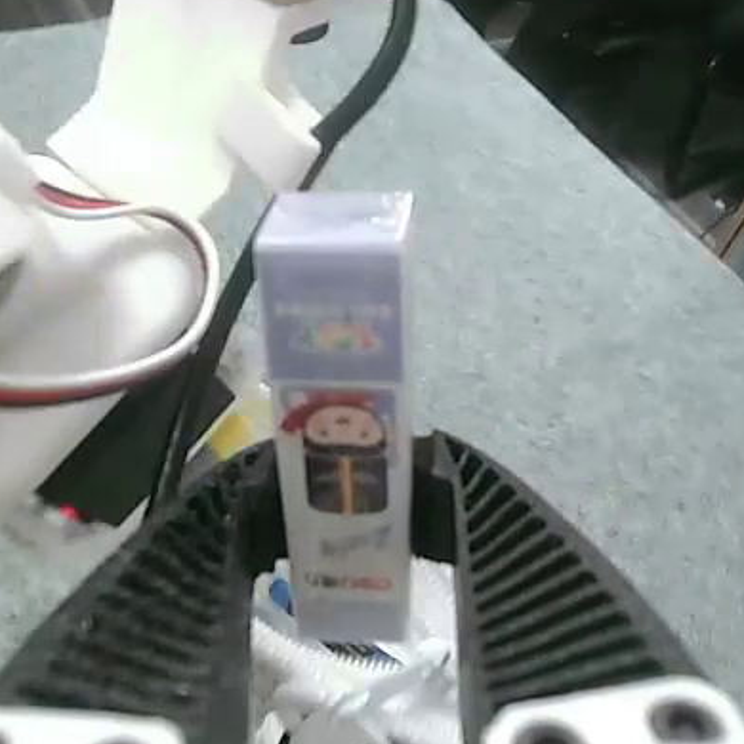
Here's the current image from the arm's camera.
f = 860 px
**How wide is the small box from the gripper's point of view (cm)? Format: JSON**
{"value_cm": 1.8}

